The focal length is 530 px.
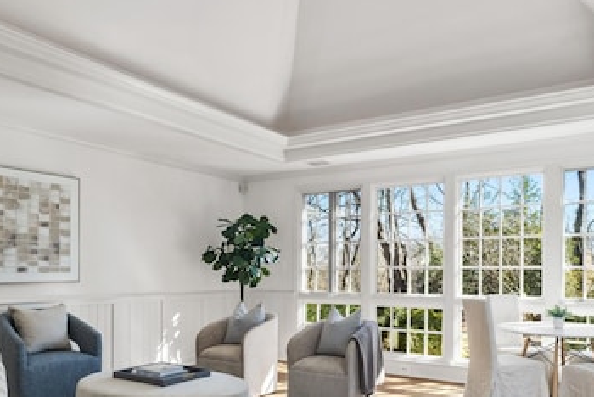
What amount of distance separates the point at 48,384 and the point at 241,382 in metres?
1.66

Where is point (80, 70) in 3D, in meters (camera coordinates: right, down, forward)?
(-1.45, -0.85, 3.97)

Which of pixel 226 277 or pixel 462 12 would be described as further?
pixel 226 277

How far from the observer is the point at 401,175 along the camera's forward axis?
588cm

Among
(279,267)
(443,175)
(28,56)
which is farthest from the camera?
(279,267)

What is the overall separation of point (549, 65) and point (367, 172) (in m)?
2.51

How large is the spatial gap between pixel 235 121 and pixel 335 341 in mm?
2246

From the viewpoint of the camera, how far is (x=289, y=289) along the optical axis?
668cm

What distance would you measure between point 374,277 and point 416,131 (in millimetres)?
1866

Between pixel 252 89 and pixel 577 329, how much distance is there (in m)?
3.41

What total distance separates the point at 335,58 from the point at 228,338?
2768mm

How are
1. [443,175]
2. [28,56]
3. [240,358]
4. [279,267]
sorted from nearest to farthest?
[28,56] < [240,358] < [443,175] < [279,267]

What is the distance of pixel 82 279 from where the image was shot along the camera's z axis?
539cm

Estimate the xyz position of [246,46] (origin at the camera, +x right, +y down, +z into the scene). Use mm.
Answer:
(-376, -1200, 4531)

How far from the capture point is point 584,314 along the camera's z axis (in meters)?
4.47

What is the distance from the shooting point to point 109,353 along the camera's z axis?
18.0 feet

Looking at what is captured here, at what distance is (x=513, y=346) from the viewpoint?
453 cm

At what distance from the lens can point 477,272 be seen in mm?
5301

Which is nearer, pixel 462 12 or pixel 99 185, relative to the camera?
pixel 462 12

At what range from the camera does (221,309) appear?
6.88 meters

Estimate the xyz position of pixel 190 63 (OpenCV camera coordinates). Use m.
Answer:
(-0.79, -1.02, 4.39)

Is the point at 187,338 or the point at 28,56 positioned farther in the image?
the point at 187,338

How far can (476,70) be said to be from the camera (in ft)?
14.0
